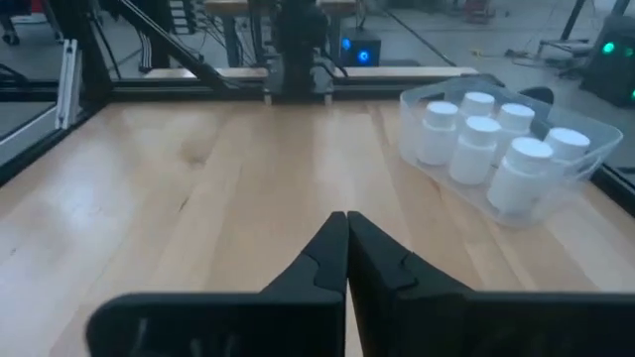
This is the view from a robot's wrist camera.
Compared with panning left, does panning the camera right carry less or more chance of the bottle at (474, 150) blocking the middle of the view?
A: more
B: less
A

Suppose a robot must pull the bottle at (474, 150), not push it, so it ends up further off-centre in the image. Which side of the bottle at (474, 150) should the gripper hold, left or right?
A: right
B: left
A

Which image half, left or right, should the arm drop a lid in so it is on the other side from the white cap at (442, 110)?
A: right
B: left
B

